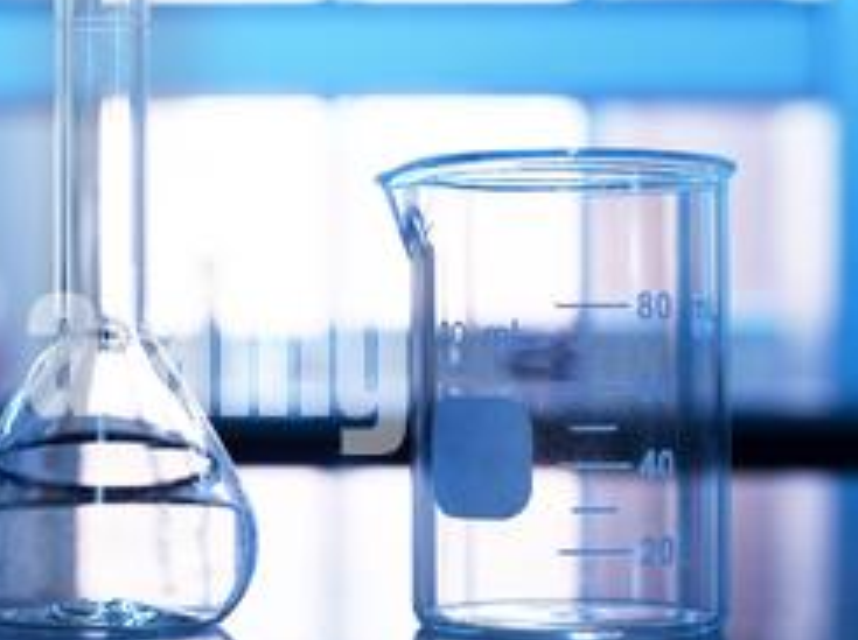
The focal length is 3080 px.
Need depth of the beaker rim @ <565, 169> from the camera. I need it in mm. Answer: 463 millimetres
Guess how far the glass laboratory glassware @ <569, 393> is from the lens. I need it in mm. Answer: 470 millimetres
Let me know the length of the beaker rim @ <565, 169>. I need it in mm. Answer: 53 millimetres
